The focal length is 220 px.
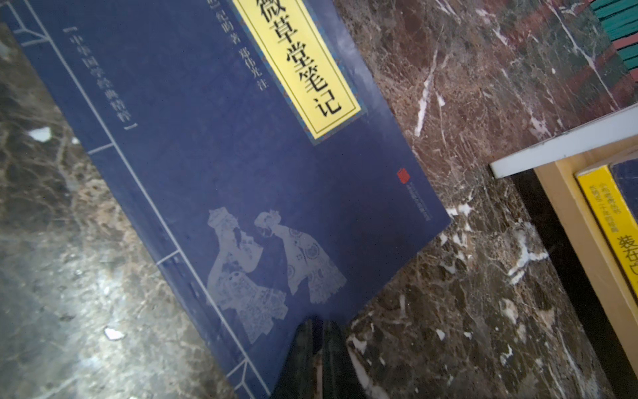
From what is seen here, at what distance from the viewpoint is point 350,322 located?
115mm

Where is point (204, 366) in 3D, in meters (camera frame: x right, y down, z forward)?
(-0.046, 0.062, 0.093)

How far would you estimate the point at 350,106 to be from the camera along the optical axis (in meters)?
0.12

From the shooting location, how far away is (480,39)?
20.7 cm

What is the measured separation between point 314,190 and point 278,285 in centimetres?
4.5

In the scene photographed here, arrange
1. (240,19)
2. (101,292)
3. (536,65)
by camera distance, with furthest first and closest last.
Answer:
1. (536,65)
2. (240,19)
3. (101,292)

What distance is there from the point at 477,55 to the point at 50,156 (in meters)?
0.29

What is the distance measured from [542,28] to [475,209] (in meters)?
0.25

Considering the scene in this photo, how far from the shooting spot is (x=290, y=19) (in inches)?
4.54

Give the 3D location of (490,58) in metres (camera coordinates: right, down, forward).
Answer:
(0.158, -0.126, 0.203)

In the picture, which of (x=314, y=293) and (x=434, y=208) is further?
(x=434, y=208)

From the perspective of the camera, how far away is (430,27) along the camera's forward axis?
188mm

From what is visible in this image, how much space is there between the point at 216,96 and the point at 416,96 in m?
0.14

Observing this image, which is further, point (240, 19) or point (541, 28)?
point (541, 28)

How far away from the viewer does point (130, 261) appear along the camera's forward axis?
93 mm

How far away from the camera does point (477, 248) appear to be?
150 mm

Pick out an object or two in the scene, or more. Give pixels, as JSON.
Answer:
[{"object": "yellow book", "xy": [600, 207]}]

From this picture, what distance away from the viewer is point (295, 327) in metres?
0.10
